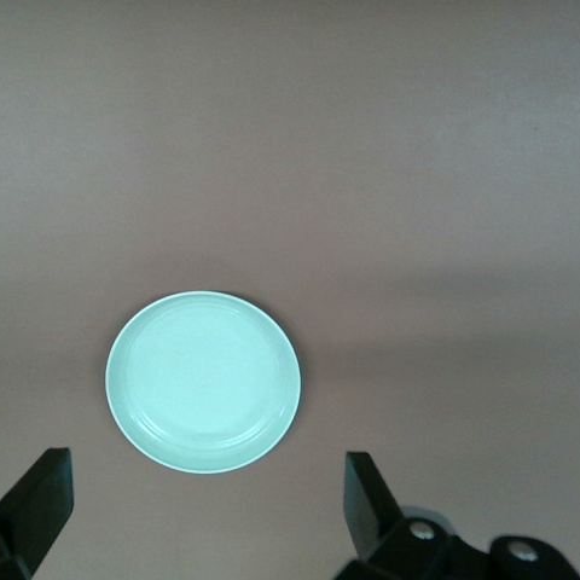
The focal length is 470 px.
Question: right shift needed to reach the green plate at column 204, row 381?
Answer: no

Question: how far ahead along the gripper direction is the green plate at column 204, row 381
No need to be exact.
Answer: 33cm or so.

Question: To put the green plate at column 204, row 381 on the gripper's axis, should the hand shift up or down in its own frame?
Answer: Go down.

